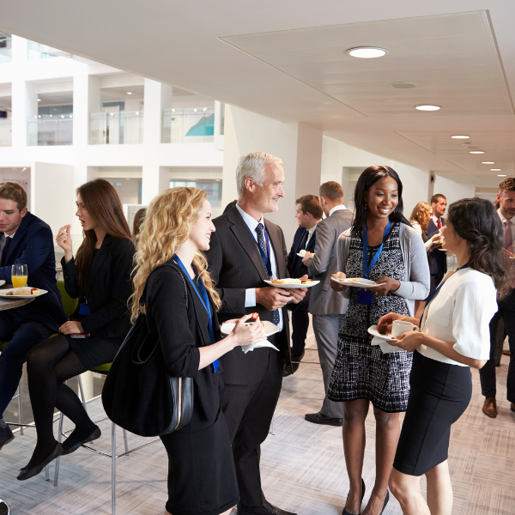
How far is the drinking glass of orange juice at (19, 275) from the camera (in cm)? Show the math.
Edge pixels: (19, 263), (19, 287)
Real size ≈ 12.5 cm
Size in the image = 287 - 263 = 24 px
Focal length ≈ 520 px
Distance = focal length × real size / size in the image = 520 × 12.5 / 24 = 270.8 cm
